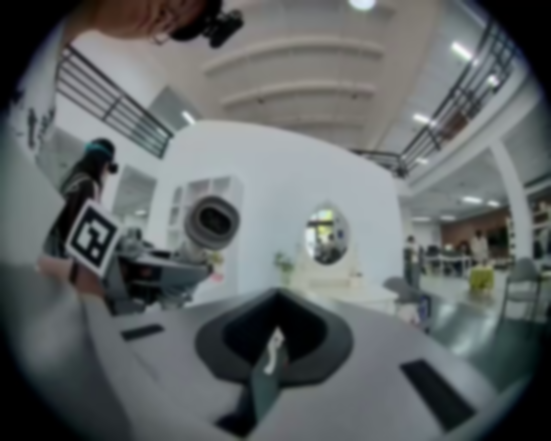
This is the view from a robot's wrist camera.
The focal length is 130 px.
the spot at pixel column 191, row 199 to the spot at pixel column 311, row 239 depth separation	0.21m
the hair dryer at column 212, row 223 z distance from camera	0.15m
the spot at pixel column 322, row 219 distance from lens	1.30m
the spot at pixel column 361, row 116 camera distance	3.56m
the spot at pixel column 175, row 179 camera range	1.87m
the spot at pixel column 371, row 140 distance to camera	3.92m
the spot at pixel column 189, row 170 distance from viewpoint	1.83m
